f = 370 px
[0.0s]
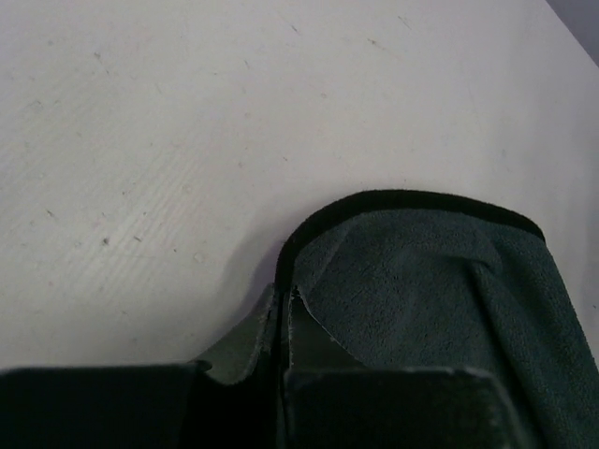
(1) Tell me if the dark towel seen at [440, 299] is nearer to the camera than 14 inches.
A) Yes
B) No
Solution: A) Yes
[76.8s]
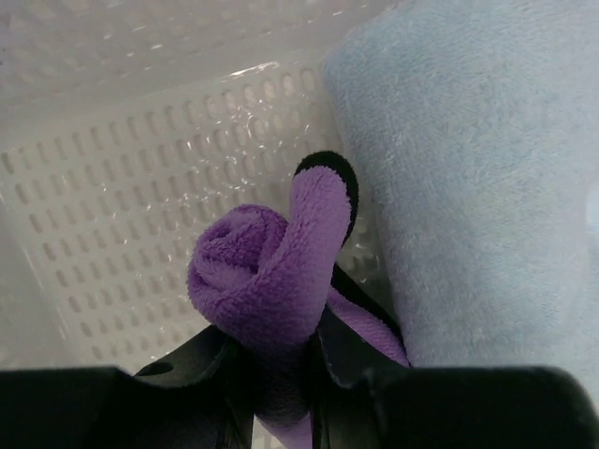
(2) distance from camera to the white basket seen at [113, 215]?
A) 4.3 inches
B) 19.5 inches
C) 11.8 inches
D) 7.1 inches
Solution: D) 7.1 inches
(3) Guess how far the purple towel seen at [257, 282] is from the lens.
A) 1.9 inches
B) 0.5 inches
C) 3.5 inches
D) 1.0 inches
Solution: C) 3.5 inches
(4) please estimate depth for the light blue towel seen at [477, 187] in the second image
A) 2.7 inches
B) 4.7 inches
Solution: B) 4.7 inches
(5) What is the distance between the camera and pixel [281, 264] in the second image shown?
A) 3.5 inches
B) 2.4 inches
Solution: A) 3.5 inches
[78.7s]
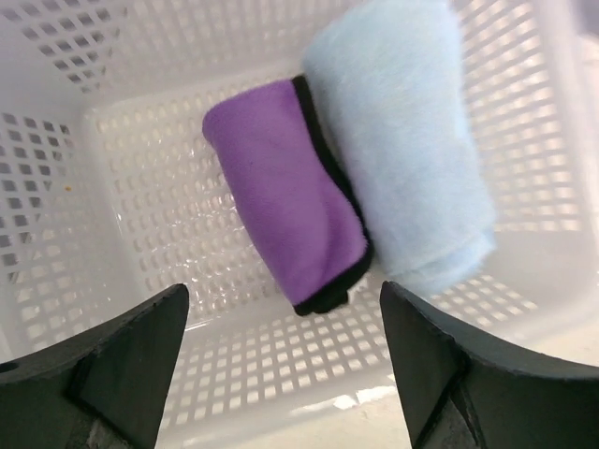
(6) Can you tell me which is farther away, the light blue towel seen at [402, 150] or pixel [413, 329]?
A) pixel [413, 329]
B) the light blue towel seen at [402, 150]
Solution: B) the light blue towel seen at [402, 150]
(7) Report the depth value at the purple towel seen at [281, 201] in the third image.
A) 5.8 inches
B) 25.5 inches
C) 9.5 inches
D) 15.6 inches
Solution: C) 9.5 inches
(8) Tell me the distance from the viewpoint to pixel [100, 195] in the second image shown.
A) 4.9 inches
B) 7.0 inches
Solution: B) 7.0 inches
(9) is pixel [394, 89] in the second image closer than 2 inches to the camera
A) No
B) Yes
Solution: A) No
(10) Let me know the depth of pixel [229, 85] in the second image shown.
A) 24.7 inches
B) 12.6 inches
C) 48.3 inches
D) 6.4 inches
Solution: D) 6.4 inches
